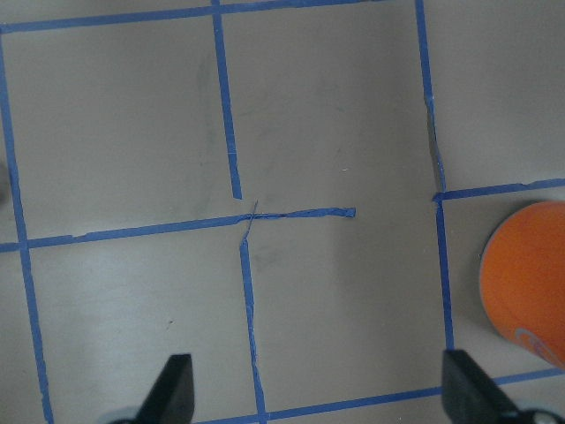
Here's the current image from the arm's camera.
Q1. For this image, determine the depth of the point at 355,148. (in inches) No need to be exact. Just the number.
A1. 19

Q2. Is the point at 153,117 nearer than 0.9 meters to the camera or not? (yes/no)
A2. yes

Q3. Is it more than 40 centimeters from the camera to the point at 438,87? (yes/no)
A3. yes

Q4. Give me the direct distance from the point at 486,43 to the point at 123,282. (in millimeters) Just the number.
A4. 508

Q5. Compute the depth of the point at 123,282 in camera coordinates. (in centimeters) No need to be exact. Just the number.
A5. 46

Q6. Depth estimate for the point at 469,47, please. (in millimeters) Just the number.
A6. 484

